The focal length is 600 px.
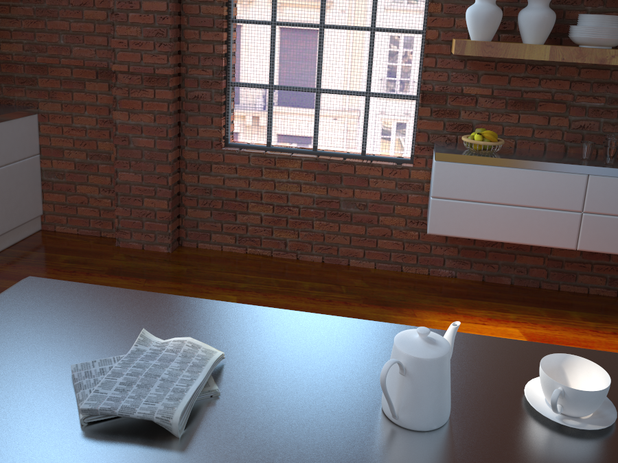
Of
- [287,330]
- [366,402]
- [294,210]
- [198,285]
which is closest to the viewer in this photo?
[366,402]

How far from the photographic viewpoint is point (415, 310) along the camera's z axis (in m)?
3.42

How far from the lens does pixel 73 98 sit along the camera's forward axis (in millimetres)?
3939

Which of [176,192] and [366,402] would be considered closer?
[366,402]

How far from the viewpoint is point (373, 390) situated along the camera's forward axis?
1.13 metres

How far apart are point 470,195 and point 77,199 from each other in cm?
261

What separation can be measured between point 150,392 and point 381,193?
2.88 metres

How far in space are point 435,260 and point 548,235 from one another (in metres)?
0.75

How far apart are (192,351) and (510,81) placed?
9.34 ft

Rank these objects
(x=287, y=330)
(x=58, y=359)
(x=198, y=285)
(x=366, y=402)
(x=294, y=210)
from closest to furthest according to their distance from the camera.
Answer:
(x=366, y=402) < (x=58, y=359) < (x=287, y=330) < (x=198, y=285) < (x=294, y=210)

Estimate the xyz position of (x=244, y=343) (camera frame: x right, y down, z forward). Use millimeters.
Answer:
(-131, 224, 1261)

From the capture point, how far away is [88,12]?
3712 millimetres

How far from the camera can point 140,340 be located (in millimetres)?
1177

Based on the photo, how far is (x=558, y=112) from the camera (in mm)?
3408

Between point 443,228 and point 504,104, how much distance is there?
81 cm

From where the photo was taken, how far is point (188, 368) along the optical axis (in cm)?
110

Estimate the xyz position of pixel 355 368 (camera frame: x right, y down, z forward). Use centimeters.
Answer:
(9, 26, 119)

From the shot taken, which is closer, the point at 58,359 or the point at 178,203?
the point at 58,359

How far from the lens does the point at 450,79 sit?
11.3 ft

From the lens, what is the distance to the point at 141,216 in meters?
3.97

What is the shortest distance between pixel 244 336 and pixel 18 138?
3.20m

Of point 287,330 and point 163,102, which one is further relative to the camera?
point 163,102

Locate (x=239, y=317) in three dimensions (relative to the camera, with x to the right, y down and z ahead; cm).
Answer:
(-15, 19, 136)
